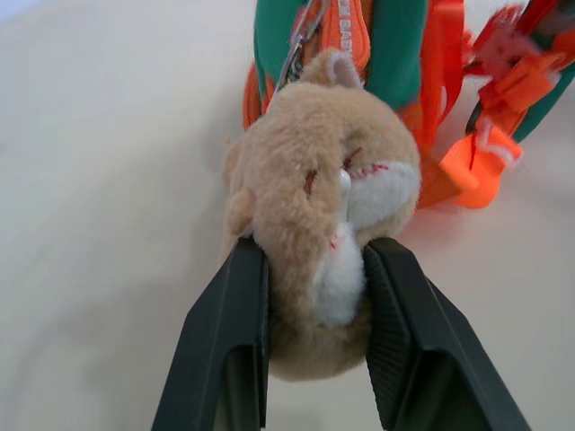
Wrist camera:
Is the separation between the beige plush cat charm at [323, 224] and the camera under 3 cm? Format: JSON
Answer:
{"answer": false}
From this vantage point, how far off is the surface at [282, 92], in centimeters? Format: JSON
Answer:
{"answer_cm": 9.2}
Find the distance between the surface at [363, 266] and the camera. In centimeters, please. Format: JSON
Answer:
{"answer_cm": 7.9}
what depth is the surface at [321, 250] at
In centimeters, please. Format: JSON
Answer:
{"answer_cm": 7.2}
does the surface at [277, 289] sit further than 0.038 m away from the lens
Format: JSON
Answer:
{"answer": true}
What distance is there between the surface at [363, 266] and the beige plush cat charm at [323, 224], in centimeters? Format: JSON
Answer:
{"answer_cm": 1.4}
